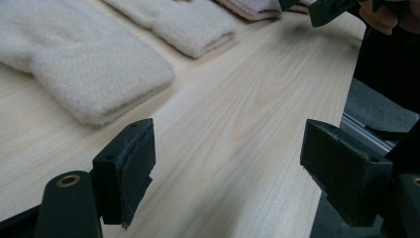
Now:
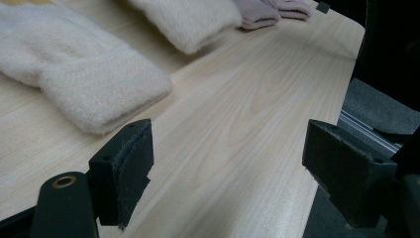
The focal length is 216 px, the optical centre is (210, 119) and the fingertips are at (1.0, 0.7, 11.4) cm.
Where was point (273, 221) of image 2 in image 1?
[281, 218]
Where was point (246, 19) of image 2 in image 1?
[250, 9]
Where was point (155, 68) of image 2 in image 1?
[156, 57]
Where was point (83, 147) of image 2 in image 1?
[80, 138]
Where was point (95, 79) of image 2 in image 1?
[93, 66]
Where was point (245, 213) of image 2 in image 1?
[251, 210]
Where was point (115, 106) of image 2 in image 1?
[115, 95]
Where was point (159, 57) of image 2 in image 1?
[160, 45]
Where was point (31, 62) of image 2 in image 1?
[22, 45]
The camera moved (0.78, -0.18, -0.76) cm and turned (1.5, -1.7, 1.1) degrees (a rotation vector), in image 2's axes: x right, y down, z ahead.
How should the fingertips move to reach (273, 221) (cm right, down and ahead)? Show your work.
In image 1: (281, 218)
Lens distortion: small
Corrected for the turn = (281, 218) rotated by (-1.5, 1.7, -1.1) degrees = (291, 225)
Disparity in x = 291 - 273 = 18 px
Pixels from centre = 291 - 210 = 81 px
Depth = (focal length × move right - pixels from centre × move ahead) / disparity = (216 × 0.78 - 81 × (-0.76)) / 18 = (168.48 - (-61.56)) / 18 = 230.04 / 18 = 12.8 cm
Right of the camera = (x - centre x) × depth / focal length = (273 - 210) × 12.8 / 216 = 3.7 cm
Down from the camera = (y - centre y) × depth / focal length = (221 - 119) × 12.8 / 216 = 6.0 cm
Offset = (right, down, depth) - fingertips = (3.7, 6.0, 12.8) - (1.0, 0.7, 11.4) = (2.7, 5.3, 1.4) cm
Is that point where the fingertips would close? no
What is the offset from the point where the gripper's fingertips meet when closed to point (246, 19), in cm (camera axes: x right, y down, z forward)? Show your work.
In image 1: (250, 9)
Lens distortion: small
Corrected for the turn = (250, 9) rotated by (-1.5, 1.7, -1.1) degrees = (254, 15)
Disparity in x = 254 - 246 = 8 px, too small to triangulate
Depth by eye ≈ 24.9 cm
Right of the camera = (x - centre x) × depth / focal length = (246 - 210) × 24.9 / 216 = 4.1 cm
Down from the camera = (y - centre y) × depth / focal length = (19 - 119) × 24.9 / 216 = -11.5 cm
Offset = (right, down, depth) - fingertips = (4.1, -11.5, 24.9) - (1.0, 0.7, 11.4) = (3.1, -12.2, 13.5) cm
Is that point where the fingertips would close? no
